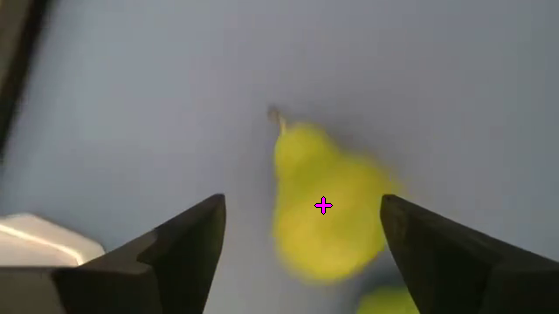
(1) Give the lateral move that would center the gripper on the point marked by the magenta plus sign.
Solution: right by 1 cm
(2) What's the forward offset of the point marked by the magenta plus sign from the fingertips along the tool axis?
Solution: 3 cm
